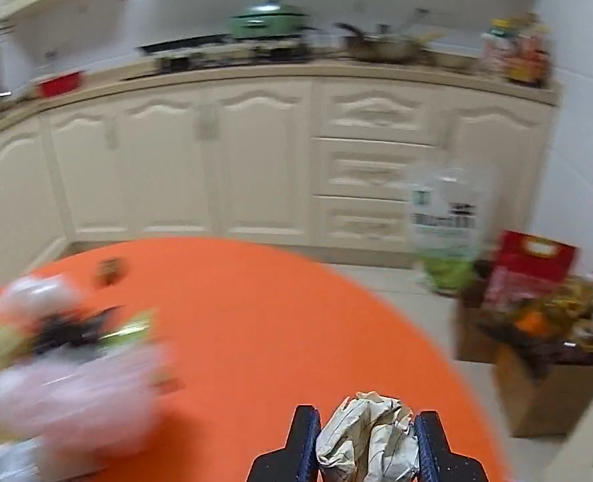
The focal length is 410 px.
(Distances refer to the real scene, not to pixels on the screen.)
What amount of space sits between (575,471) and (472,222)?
3.269ft

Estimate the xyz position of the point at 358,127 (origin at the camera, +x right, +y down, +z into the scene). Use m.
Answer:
(0.208, -0.413, 1.488)

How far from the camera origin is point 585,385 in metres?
0.832

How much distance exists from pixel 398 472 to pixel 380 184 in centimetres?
153.8

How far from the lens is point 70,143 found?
1681 mm

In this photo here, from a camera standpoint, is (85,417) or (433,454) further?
(85,417)

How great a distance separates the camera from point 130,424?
0.199 meters

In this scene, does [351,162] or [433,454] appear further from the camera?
[351,162]

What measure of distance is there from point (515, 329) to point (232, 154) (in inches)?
46.14

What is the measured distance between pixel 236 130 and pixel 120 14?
44.21 inches

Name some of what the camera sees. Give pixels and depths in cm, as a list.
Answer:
- crumpled white paper ball (370, 455): 9.3 cm
- round orange table (263, 318): 35.4 cm
- rice bag (447, 224): 149.0 cm

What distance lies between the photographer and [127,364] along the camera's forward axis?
0.685 feet

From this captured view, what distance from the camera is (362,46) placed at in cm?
150.2

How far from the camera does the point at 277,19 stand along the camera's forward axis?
4.879 ft

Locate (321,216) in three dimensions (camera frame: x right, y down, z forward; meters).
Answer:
(0.096, -0.098, 1.683)

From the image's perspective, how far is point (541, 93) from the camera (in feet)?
4.138

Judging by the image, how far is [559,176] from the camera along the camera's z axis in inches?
46.15

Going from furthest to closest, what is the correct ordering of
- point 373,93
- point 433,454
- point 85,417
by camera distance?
point 373,93
point 85,417
point 433,454
